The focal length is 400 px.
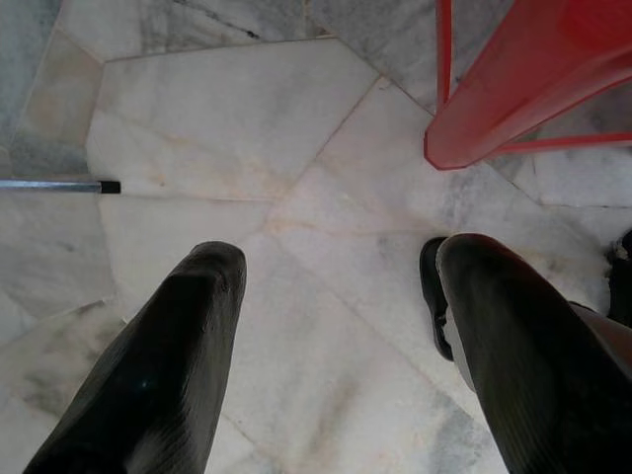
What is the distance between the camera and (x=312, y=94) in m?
0.637

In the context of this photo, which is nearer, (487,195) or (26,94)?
(487,195)

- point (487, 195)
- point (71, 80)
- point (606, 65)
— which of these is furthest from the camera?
point (71, 80)

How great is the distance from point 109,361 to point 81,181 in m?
0.738

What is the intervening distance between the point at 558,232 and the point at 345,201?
1.069 feet

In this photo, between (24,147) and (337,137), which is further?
(24,147)

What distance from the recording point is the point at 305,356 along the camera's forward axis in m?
0.684

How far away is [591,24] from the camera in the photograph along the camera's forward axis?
0.631 feet

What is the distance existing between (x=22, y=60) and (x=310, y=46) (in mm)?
535

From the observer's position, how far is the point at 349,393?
2.223 ft

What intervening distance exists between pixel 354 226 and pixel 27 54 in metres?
0.667

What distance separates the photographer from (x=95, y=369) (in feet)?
0.201

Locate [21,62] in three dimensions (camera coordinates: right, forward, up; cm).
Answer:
(-54.6, 72.5, 31.7)

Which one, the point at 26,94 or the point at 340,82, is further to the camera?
the point at 26,94

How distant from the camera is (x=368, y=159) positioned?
63.5 centimetres

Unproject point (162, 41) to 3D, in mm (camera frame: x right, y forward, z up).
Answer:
(-267, 670, 328)

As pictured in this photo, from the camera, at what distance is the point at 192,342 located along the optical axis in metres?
0.064

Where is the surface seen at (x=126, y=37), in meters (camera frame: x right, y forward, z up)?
(-0.332, 0.680, 0.342)

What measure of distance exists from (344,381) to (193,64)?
0.588 metres

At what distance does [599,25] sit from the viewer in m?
0.189

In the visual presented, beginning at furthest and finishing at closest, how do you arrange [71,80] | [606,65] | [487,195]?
[71,80] → [487,195] → [606,65]

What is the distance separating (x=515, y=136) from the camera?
38.0 cm
